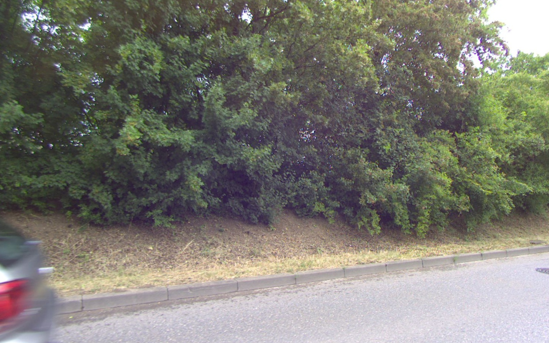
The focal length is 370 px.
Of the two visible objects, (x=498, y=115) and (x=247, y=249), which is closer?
(x=247, y=249)

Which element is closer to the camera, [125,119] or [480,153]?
[125,119]

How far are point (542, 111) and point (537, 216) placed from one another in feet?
14.7

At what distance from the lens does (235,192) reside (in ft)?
28.2

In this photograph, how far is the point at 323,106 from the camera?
30.1 feet

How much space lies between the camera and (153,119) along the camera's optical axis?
20.6 feet

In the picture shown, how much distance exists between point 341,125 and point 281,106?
2.85 metres

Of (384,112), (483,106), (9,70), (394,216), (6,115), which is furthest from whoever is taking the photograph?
(483,106)

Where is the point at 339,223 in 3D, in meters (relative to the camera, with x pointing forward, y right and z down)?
(9.20, 1.64, 1.25)

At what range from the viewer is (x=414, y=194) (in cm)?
1021

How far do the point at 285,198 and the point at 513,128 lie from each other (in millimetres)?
8361

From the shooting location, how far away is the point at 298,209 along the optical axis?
9037mm

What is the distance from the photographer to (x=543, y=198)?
1573 centimetres

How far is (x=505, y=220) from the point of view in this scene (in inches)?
502

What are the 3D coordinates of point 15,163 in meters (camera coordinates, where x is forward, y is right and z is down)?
(6.14, -4.32, -0.12)

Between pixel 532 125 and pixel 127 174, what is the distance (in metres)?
12.5

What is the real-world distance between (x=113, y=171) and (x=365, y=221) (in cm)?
577

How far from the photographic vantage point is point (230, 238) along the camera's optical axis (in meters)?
7.43

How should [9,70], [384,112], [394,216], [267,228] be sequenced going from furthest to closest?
[384,112]
[394,216]
[267,228]
[9,70]

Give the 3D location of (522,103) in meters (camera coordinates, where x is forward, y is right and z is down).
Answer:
(12.75, 8.54, -2.23)

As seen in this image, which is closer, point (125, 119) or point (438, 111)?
point (125, 119)

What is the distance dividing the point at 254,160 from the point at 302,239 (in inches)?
94.7

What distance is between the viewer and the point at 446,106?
444 inches
